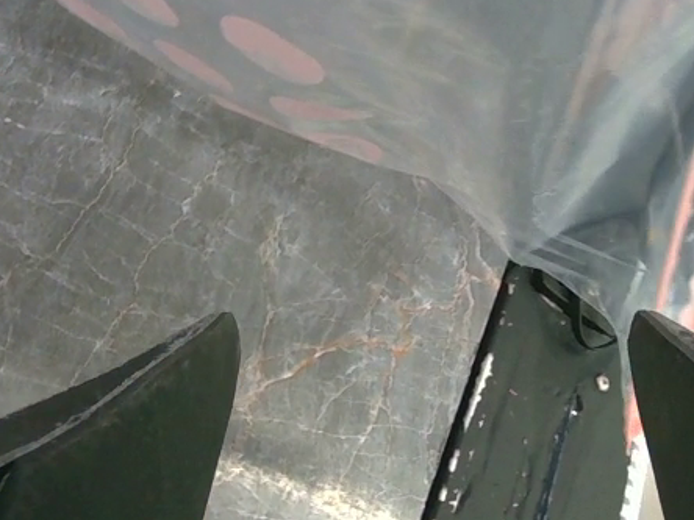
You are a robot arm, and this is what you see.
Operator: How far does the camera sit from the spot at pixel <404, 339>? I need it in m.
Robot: 0.335 m
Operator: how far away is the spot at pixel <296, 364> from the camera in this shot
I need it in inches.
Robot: 12.0 in
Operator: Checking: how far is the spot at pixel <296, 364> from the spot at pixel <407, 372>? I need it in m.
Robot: 0.058 m
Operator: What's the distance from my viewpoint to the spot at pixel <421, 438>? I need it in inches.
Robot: 12.7 in
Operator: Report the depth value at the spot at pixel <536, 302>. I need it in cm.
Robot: 38.1 cm
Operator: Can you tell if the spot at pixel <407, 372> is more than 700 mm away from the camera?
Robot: no
